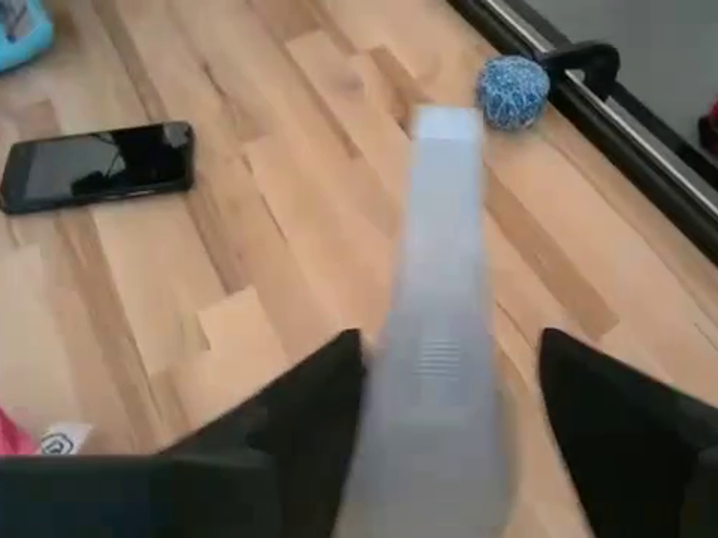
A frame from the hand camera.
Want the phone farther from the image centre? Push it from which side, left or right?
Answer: right
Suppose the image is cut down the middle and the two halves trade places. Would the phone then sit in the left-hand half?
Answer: no
